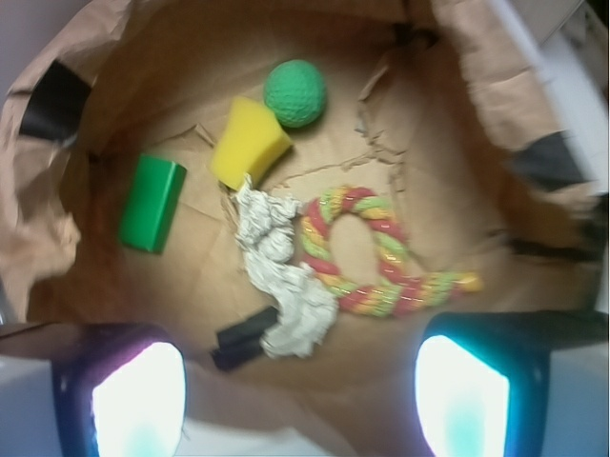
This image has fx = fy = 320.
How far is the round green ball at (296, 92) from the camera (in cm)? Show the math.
Actual size ≈ 3.8 cm
Endpoints: (272, 111), (321, 74)
Apparent size = √((321 - 272)² + (111 - 74)²) = 61 px
Depth = focal length · actual size / apparent size = 320 · 3.8 / 61 = 19.9 cm
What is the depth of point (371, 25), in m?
0.218
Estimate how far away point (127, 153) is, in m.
0.222
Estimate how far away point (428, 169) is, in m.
0.209
